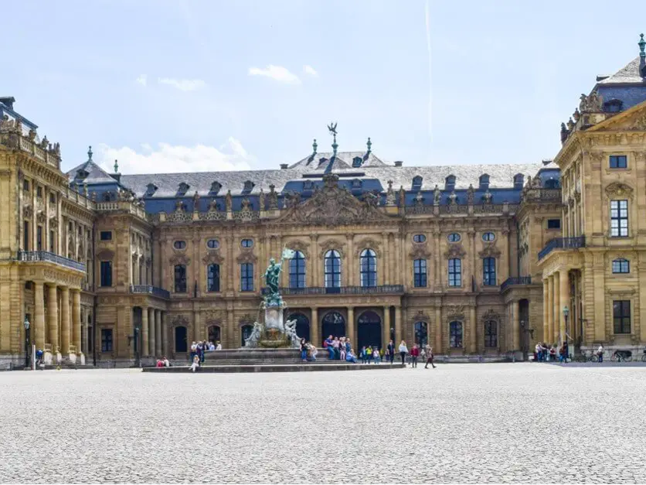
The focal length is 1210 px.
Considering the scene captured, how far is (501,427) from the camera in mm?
19118

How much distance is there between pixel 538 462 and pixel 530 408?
8.53m

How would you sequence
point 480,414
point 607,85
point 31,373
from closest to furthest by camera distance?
point 480,414 < point 31,373 < point 607,85

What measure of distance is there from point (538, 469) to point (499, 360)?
65760mm

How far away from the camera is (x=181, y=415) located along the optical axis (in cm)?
2224

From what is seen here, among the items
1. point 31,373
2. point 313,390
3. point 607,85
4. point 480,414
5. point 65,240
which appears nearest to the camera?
point 480,414

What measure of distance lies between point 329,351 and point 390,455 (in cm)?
4670

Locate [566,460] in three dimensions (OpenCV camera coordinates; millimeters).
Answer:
(2992, 2674, 14828)

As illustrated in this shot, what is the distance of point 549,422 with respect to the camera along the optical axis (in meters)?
19.8

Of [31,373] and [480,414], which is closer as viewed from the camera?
[480,414]

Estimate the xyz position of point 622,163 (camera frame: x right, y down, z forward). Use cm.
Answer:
(1598, -421, 6446)

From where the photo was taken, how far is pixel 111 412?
23245 millimetres

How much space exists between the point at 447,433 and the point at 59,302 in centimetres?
5695

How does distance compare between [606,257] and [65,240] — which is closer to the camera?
[606,257]

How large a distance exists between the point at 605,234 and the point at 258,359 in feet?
68.2

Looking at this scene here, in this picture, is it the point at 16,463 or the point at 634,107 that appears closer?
the point at 16,463

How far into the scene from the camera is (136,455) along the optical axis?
15788mm

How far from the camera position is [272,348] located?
58.3 meters

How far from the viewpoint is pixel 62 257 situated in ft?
233

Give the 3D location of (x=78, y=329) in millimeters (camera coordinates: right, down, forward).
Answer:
(-14957, 5340, 73976)

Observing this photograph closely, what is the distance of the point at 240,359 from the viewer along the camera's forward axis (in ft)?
182

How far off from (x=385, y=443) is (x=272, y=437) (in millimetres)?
1925

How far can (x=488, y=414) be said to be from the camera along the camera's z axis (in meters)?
21.8
